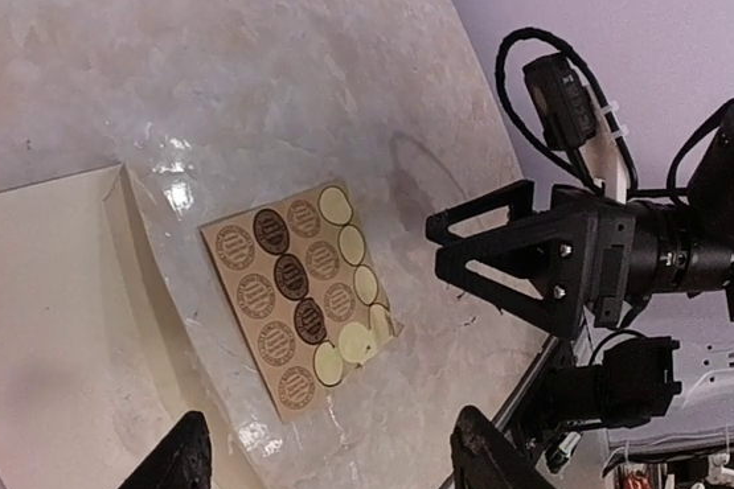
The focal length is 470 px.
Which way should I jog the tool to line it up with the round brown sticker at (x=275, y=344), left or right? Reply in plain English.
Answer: It's left for the round brown sticker at (x=275, y=344).
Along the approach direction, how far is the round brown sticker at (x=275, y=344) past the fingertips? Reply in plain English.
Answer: 4.9 inches forward.
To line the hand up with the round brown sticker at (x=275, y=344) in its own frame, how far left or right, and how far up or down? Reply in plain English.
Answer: It's 1.1 inches left and 3.6 inches down.
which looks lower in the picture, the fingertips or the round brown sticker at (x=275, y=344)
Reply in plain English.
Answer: The fingertips are lower in the picture.
